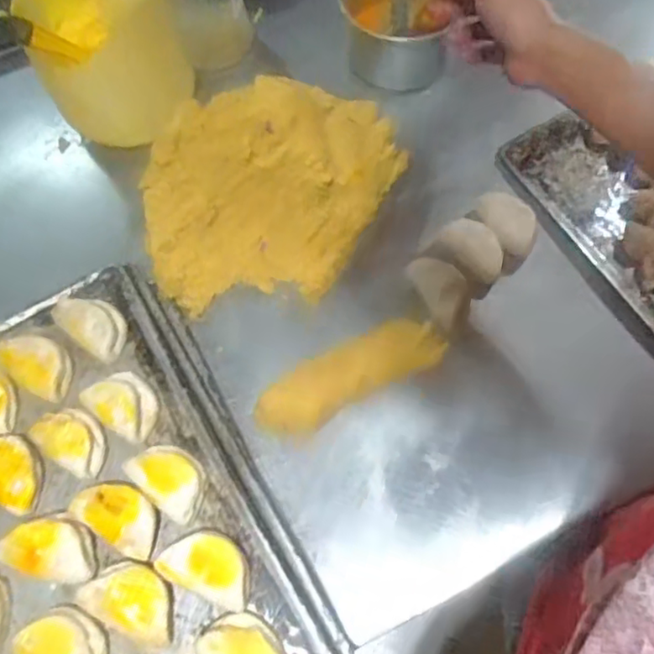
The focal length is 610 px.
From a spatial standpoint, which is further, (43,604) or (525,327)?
(525,327)

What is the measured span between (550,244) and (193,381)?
14.13 inches

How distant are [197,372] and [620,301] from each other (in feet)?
1.305

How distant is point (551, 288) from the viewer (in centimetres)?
57.9

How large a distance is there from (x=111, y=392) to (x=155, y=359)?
0.050 m

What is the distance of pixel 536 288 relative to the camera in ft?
1.901

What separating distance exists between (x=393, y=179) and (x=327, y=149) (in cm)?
8.2

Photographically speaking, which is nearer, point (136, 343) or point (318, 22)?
point (136, 343)

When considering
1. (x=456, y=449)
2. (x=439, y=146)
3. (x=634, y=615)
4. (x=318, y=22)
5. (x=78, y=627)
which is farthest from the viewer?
(x=318, y=22)

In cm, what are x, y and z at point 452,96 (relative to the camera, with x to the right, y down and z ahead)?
(13.8, -25.3, 67.3)

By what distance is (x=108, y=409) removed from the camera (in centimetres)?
50.5

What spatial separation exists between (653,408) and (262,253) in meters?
0.381

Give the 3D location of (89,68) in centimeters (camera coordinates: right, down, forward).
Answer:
(-23.1, -25.1, 59.1)

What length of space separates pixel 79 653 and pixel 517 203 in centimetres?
53.3

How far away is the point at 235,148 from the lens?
0.559 metres

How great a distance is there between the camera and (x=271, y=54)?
706mm

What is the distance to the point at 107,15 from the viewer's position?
1.884 feet

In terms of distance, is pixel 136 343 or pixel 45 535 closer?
pixel 45 535

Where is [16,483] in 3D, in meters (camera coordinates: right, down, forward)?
(-0.247, 0.125, 0.485)

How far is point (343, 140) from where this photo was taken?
0.596 metres

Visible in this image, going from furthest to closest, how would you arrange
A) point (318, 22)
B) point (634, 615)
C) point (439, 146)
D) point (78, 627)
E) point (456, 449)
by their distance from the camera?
point (318, 22), point (439, 146), point (456, 449), point (78, 627), point (634, 615)

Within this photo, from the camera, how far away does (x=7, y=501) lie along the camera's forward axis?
48.2 centimetres

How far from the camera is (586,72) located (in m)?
0.471
